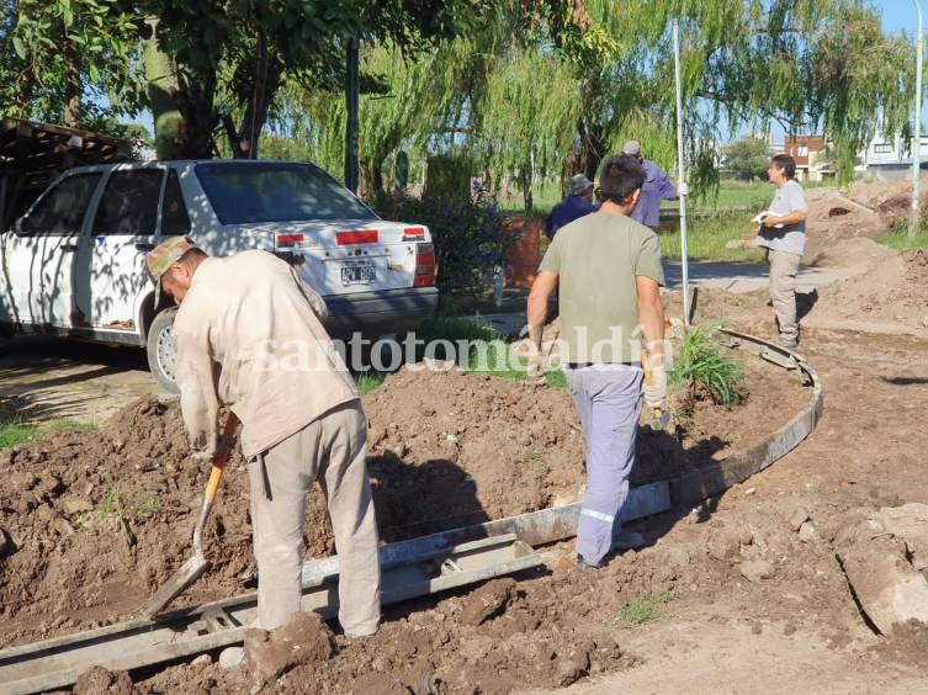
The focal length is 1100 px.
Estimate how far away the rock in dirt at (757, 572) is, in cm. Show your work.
Edges: (740, 573), (774, 568)
Real size ≈ 17.4 cm
Apparent size = √((774 − 740)² + (573 − 568)²) = 34 px
Depth = focal length × real size ÷ apparent size = 1100 × 17.4 ÷ 34 = 562.9 cm
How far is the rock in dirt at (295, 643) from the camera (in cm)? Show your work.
Edges: (247, 663), (331, 631)
Real size ≈ 35.8 cm
Apparent size = √((331 − 247)² + (663 − 631)²) = 90 px
Depth = focal length × real size ÷ apparent size = 1100 × 35.8 ÷ 90 = 437.6 cm
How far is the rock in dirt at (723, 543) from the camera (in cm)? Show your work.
Edges: (706, 545), (740, 545)
Real size ≈ 17.9 cm
Apparent size = 740 − 706 = 34 px
Depth = focal length × real size ÷ apparent size = 1100 × 17.9 ÷ 34 = 579.1 cm
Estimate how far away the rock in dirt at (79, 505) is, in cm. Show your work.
Edges: (62, 507), (93, 504)
Real size ≈ 16.4 cm
Apparent size = √((93 − 62)² + (507 − 504)²) = 31 px
Depth = focal length × real size ÷ apparent size = 1100 × 16.4 ÷ 31 = 581.9 cm
